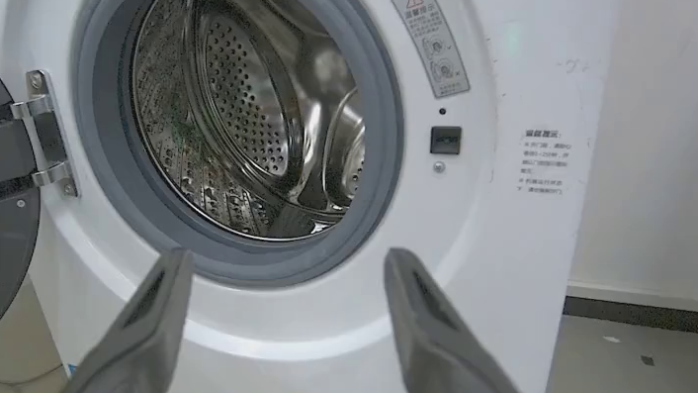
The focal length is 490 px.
In terms of distance to the camera, which is greater: pixel 549,261 or pixel 582,391?
[a] pixel 549,261
[b] pixel 582,391
[b]

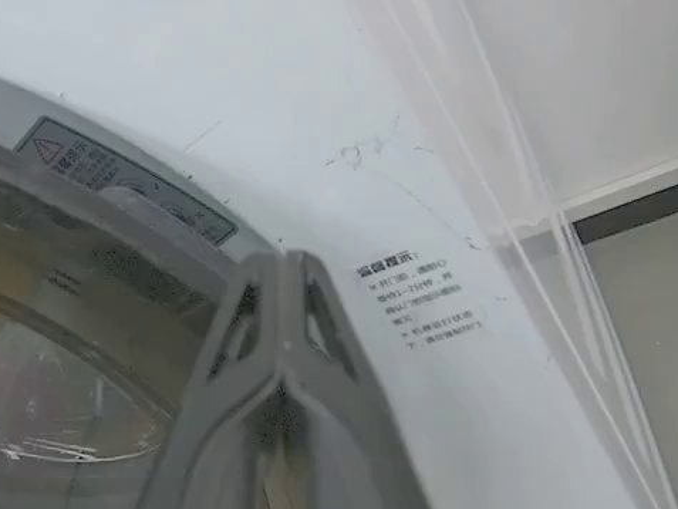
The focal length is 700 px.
In terms of distance to the camera, which is greater: pixel 502,263 or pixel 657,322?
[a] pixel 502,263
[b] pixel 657,322
[b]

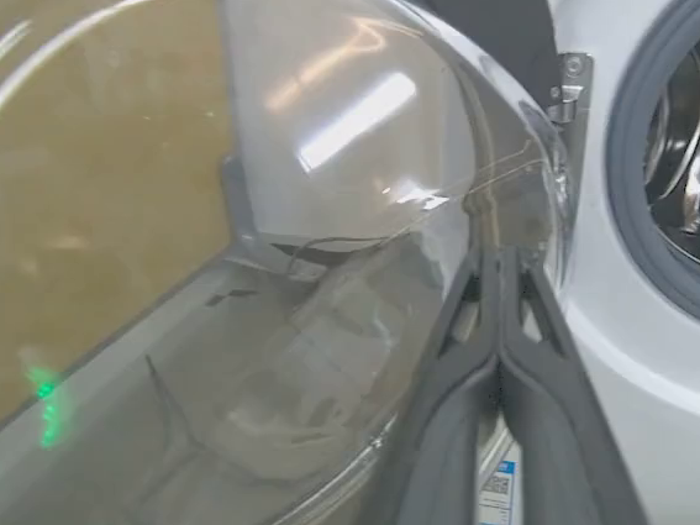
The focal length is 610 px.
In terms of distance to the camera, which is greater: pixel 66,47 or pixel 626,138?
[a] pixel 66,47
[b] pixel 626,138
[b]

